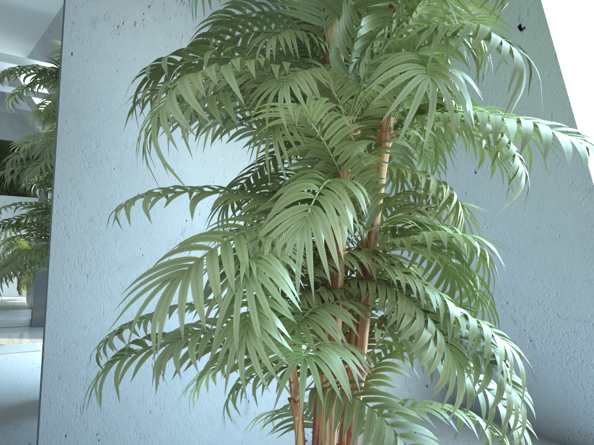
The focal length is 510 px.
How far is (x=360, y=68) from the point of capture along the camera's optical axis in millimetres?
958

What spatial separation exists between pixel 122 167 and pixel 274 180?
0.92m

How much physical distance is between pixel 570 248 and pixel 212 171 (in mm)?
1375

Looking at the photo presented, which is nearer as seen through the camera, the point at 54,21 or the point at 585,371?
the point at 54,21

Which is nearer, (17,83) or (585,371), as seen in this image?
(17,83)

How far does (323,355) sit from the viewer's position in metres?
0.79

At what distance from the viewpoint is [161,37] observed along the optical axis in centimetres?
195

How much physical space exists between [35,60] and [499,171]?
1650 millimetres

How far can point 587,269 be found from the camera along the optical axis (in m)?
1.84

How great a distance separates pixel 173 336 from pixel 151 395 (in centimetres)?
120

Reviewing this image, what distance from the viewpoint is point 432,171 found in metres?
1.38

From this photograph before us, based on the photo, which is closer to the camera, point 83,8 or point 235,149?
point 83,8

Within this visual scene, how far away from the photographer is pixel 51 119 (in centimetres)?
174

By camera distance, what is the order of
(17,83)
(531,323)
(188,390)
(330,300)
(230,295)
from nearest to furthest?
(230,295)
(330,300)
(17,83)
(188,390)
(531,323)

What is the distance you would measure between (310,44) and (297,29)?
60 mm

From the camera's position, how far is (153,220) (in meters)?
1.94

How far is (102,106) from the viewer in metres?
1.83

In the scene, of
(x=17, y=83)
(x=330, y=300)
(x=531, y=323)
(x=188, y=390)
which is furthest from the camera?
(x=531, y=323)

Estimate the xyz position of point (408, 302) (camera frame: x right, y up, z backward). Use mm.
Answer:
(202, -146, -937)

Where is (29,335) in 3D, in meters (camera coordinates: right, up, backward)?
(-0.89, -0.38, -1.71)

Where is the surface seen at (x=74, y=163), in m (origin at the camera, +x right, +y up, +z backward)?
(-0.77, 0.20, -1.77)

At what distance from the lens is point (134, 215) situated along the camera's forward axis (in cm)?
190

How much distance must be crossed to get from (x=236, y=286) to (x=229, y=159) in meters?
1.46
